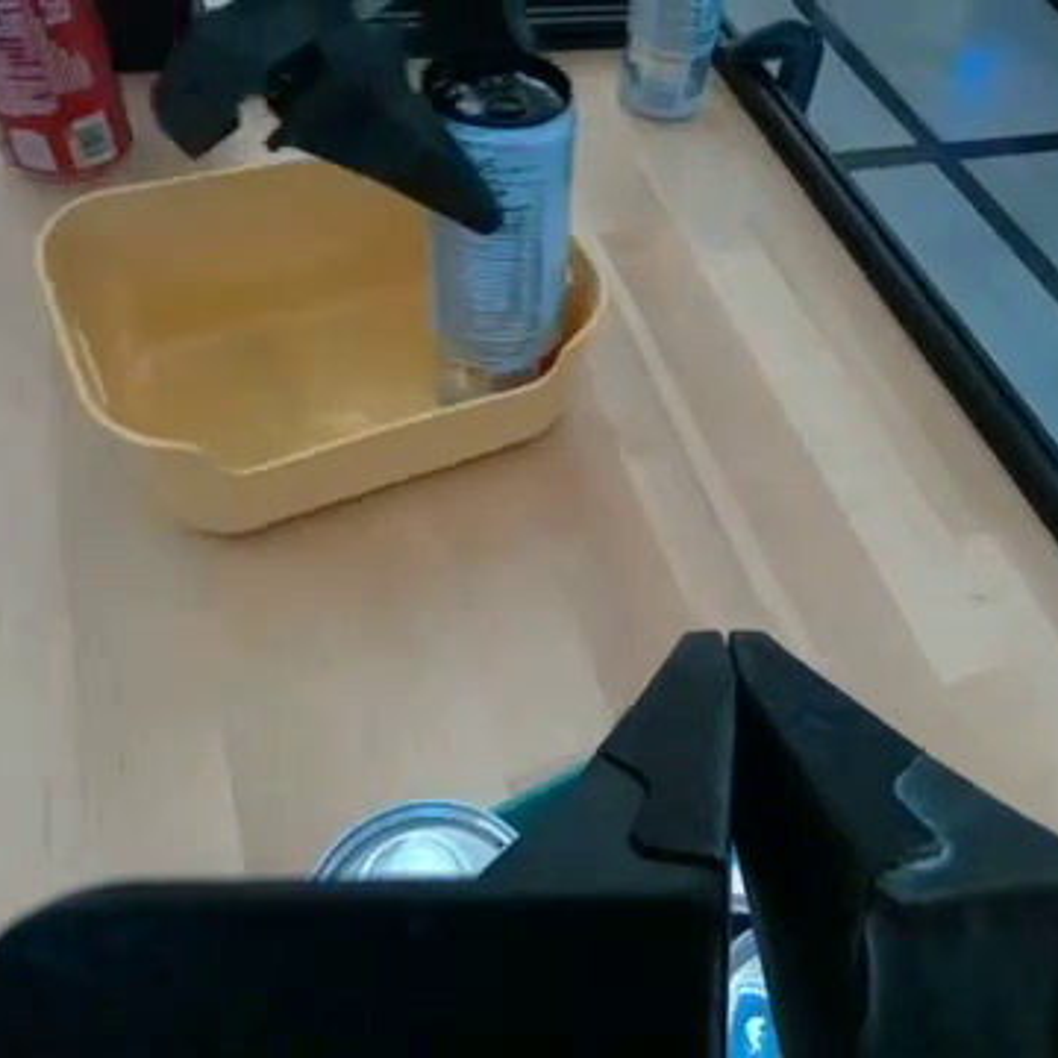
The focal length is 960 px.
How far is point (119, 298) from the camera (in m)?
0.42
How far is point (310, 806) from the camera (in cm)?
33.7
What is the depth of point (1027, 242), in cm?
211.4
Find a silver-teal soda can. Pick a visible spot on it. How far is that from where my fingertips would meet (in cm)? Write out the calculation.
Where the fingertips would meet: at (733, 686), depth ≈ 10.9 cm
Silver-teal soda can: at (659, 63), depth ≈ 59.4 cm
Forward = object depth − fingertip depth = 59.4 − 10.9 = 48.5 cm
Right of the fingertips ≈ 0.1 cm
Down from the fingertips ≈ -30.7 cm
Straight-line distance = √(forward² + right² + down²) = √(48.5² + 0.1² + (-30.7)²) = 57.4 cm
